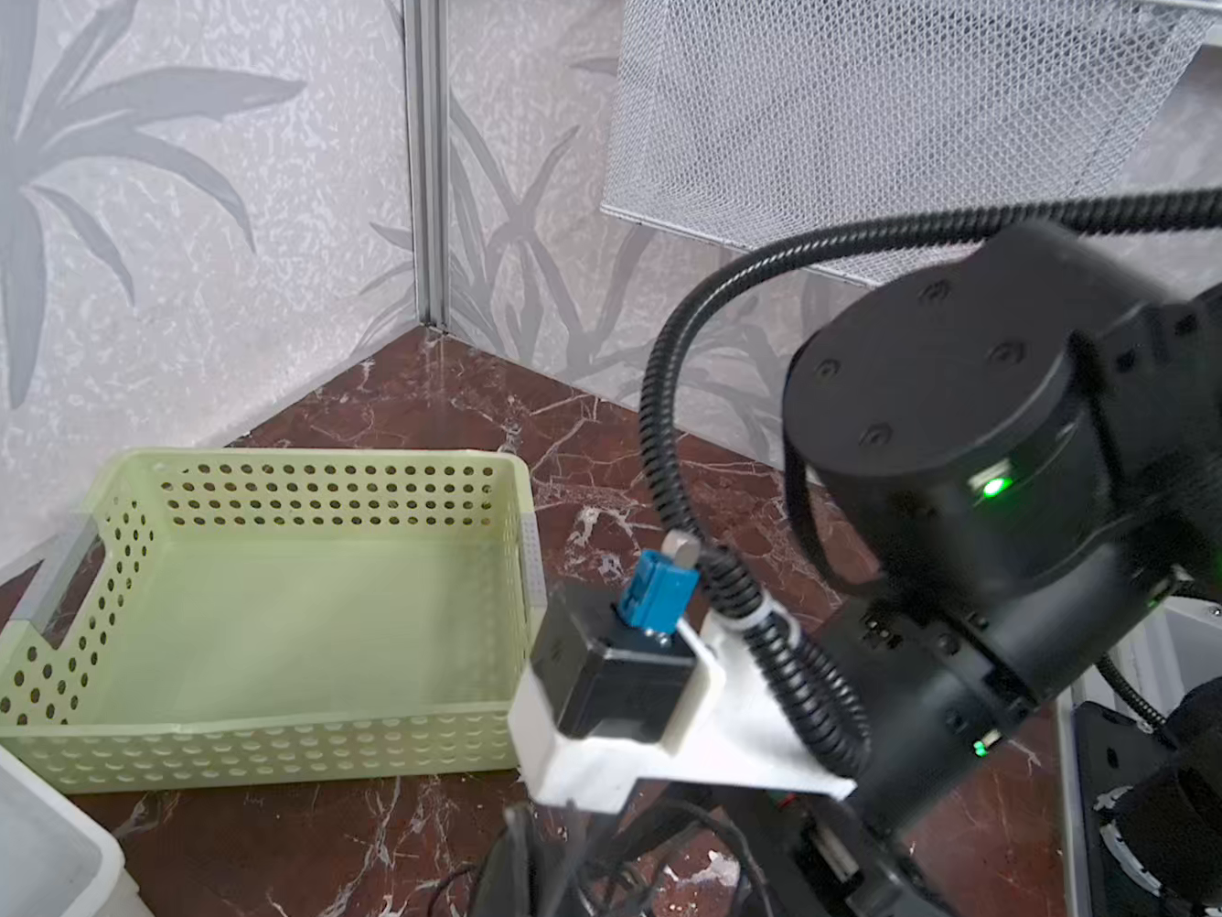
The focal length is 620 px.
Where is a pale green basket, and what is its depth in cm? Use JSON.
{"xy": [301, 631], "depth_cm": 44.1}
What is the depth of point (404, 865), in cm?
34.6
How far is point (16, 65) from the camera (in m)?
0.39
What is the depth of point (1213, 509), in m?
0.14
